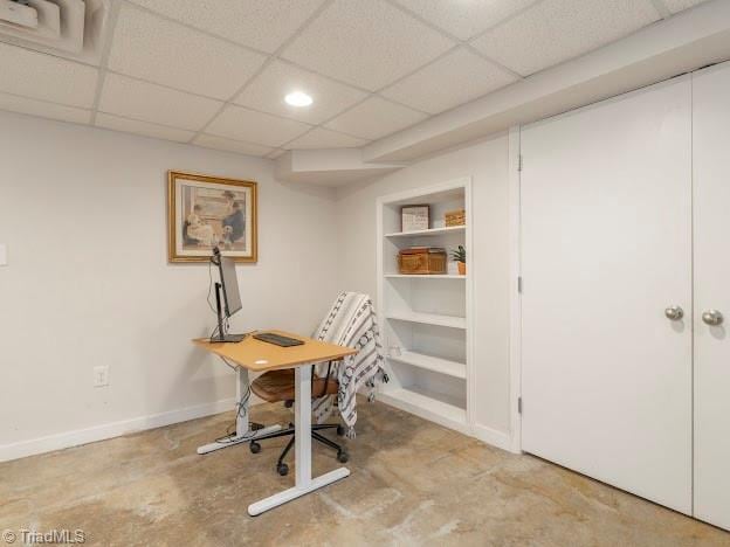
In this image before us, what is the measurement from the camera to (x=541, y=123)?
236cm

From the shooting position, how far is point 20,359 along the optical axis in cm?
254

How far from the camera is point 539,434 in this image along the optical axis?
2.40 m

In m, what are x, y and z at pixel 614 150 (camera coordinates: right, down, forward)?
(1.33, -0.66, 2.06)

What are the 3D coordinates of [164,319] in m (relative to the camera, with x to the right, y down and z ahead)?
(-1.59, 0.37, 3.07)

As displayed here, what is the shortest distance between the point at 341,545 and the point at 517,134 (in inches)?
97.2

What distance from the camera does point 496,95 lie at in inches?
88.5

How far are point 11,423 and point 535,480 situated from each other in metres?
3.27

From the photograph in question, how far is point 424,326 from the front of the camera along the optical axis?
358 centimetres

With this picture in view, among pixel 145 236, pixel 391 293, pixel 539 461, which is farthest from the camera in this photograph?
pixel 391 293

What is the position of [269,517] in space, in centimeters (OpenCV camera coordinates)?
(-47, 120, 190)

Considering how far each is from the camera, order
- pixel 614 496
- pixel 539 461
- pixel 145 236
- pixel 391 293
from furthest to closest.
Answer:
1. pixel 391 293
2. pixel 145 236
3. pixel 539 461
4. pixel 614 496

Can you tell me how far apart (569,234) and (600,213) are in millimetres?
196

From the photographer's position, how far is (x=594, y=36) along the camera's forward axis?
1.71m

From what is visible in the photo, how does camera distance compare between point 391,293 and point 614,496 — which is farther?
point 391,293

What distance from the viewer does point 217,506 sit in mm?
1982

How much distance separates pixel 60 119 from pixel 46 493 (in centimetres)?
233

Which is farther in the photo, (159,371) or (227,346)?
(159,371)

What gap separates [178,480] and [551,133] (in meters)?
2.98

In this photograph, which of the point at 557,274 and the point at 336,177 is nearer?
the point at 557,274

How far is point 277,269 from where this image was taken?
145 inches

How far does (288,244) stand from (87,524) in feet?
8.11

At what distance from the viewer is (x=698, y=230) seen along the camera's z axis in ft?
5.88
